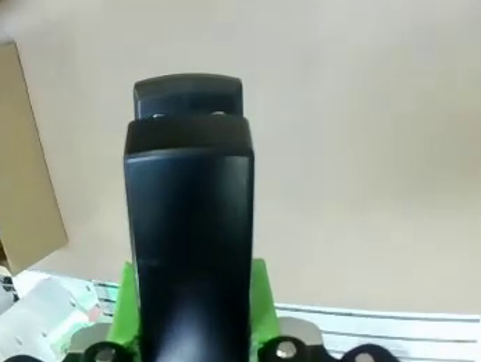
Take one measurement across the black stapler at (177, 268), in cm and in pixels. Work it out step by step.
Actual span ≈ 2.5 cm
Edge pixels: (136, 268), (250, 268)
Span in pixels = 250 - 136 = 114 px
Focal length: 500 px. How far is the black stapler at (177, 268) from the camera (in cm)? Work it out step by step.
Distance = focal length × actual span / span in pixels = 500 × 2.5 / 114 = 11.0 cm
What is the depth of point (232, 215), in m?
0.104
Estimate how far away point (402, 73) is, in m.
0.309
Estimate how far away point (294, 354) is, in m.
0.103
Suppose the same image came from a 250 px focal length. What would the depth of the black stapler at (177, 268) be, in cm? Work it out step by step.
Distance = focal length × actual span / span in pixels = 250 × 2.5 / 114 = 5.5 cm
